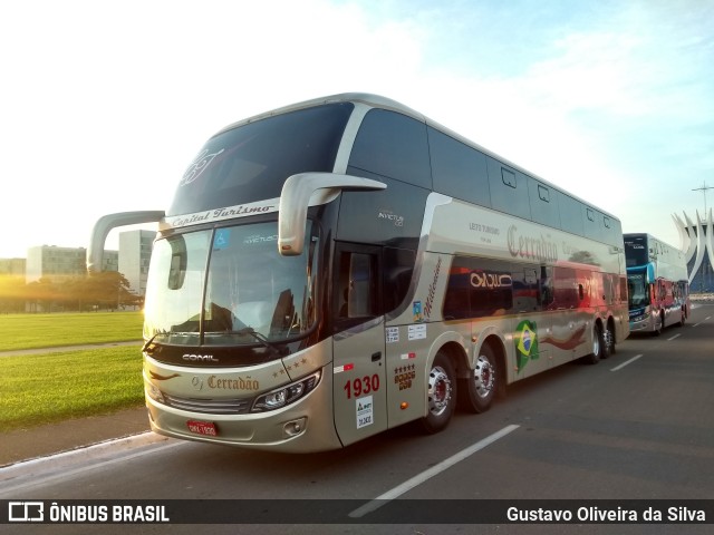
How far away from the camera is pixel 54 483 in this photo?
5.49 meters

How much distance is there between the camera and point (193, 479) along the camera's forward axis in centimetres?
544

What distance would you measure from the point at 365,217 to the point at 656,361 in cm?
1119

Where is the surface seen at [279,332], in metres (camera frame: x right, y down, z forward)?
(-0.72, 0.60, 5.08)

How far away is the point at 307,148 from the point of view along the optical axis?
18.8 feet

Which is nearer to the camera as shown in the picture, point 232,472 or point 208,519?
point 208,519

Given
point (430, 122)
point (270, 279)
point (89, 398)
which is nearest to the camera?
point (270, 279)

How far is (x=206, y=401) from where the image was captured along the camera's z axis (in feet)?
17.4

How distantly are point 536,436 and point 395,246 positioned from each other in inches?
116

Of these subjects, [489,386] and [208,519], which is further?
[489,386]

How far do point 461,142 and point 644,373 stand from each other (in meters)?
7.08

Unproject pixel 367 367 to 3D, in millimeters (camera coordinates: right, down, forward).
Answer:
(109, 1027, 5633)

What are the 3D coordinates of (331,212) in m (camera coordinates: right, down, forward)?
(-0.24, -0.54, 5.32)

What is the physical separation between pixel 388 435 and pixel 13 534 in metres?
4.08

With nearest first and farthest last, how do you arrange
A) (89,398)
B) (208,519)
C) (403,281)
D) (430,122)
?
(208,519), (403,281), (430,122), (89,398)

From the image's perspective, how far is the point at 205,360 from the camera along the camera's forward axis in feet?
17.3

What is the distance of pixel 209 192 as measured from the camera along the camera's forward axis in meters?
6.05

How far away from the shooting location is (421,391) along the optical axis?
21.1 feet

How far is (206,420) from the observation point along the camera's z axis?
5.25m

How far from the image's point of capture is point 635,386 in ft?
33.4

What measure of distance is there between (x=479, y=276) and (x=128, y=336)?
2301cm

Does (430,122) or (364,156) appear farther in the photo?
(430,122)

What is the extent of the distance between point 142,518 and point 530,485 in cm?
339
